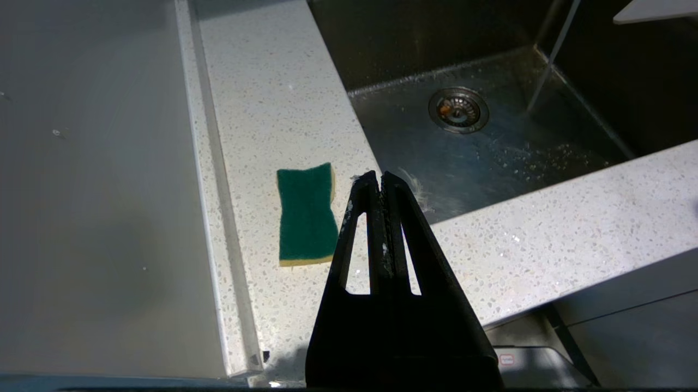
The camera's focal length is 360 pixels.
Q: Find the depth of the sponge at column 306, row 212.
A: 34.0 centimeters.
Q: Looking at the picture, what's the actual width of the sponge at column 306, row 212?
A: 5.1 centimeters.
